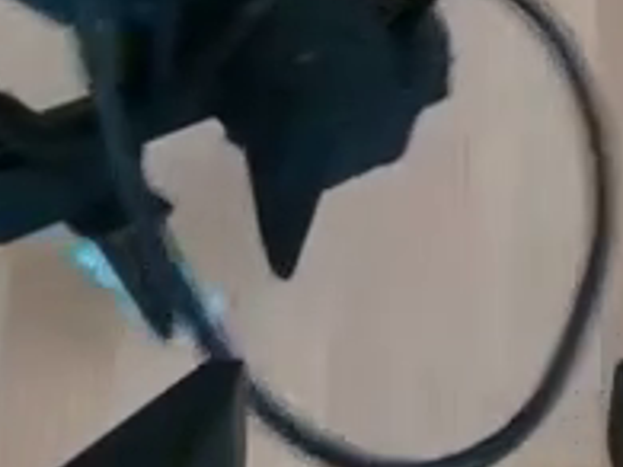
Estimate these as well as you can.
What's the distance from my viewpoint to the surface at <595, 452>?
496 mm.
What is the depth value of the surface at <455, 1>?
536 mm.
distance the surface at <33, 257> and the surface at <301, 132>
193 mm.
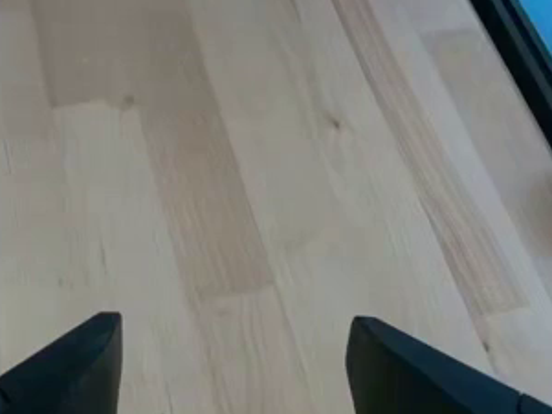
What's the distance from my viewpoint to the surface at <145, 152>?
328 mm.
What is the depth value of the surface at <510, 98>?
397 mm.
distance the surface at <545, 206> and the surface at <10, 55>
324 mm.
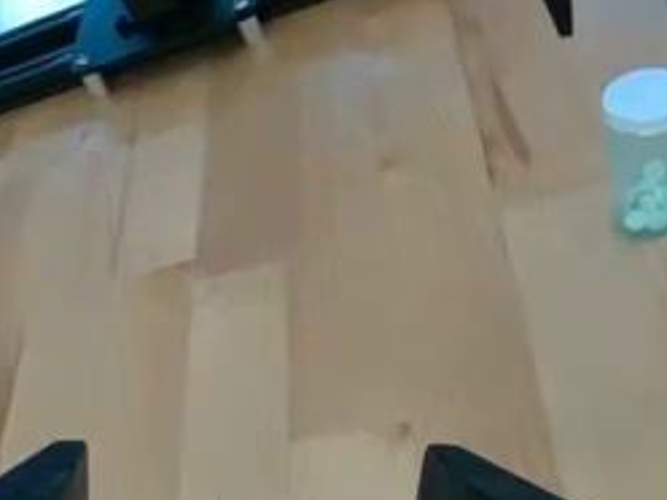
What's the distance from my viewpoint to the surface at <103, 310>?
423 mm.
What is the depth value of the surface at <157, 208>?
466 mm.
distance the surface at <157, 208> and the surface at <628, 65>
235 mm.
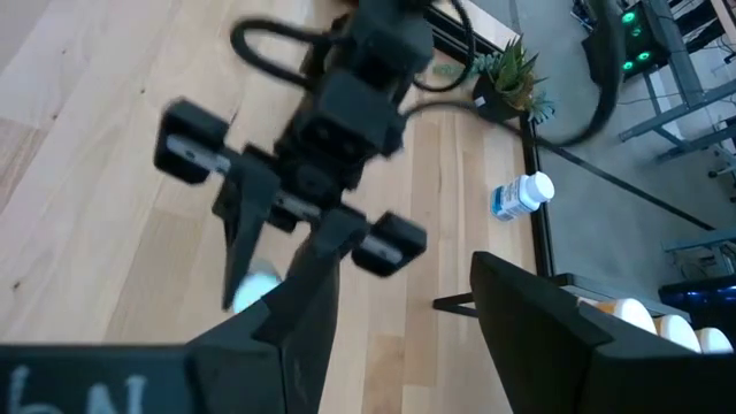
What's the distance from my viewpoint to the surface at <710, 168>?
3893 mm.
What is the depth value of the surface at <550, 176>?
2349 mm.
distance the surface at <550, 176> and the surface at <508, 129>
1918 mm.
